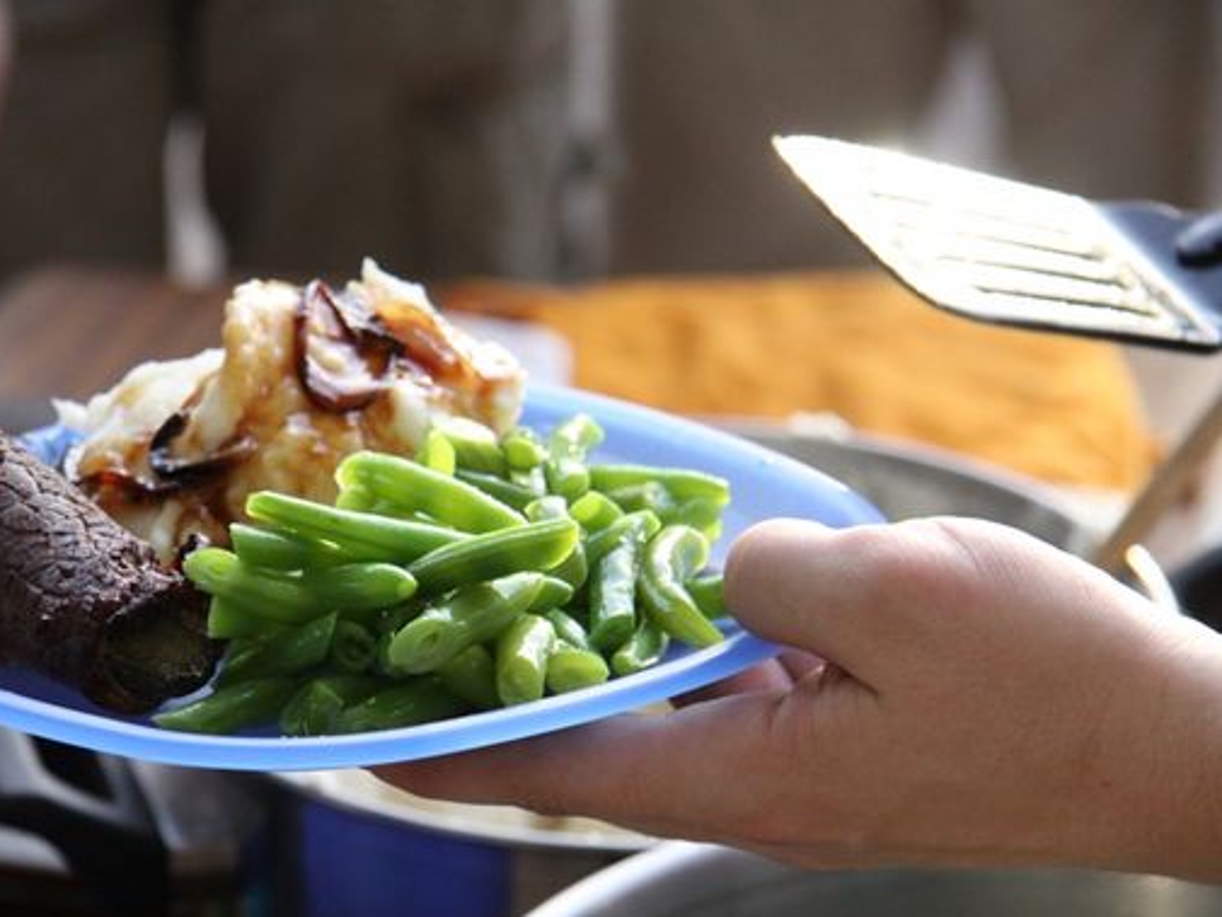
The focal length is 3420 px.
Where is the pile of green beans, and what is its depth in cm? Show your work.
Position in the image: (453, 584)
Edges: (153, 719), (719, 526)
Size in the image = √((719 - 153)² + (719 - 526)²) = 598 px
Physical size ≈ 13.5 cm
Distance from the camera = focal length · physical size / size in the image = 3420 · 13.5 / 598 = 77.2 cm
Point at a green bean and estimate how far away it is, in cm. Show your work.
Position in the image: (352, 528)
Edges: (248, 506), (456, 540)
Size in the image = √((456 - 248)² + (540 - 506)²) = 211 px
Physical size ≈ 4.8 cm
Distance from the camera = focal length · physical size / size in the image = 3420 · 4.8 / 211 = 77.8 cm
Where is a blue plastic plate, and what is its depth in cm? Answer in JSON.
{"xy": [277, 753], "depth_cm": 72.1}
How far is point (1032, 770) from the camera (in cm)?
74.0
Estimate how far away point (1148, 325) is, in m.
0.780
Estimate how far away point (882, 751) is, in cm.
74.1
